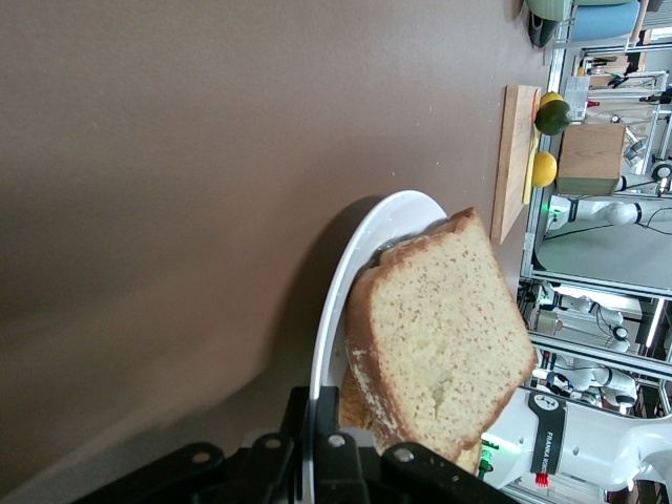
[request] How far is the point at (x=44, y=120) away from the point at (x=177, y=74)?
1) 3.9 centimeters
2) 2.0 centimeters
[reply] 1
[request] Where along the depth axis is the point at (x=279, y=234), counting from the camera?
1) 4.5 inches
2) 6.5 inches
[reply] 2
